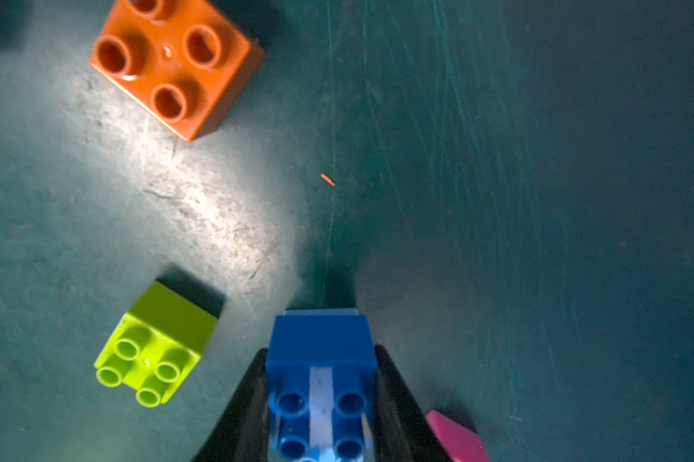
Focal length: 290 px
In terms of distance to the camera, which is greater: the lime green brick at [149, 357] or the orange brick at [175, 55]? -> the lime green brick
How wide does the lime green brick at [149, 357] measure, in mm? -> 31 mm
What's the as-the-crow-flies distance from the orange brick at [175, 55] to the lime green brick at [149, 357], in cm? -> 9.9 cm
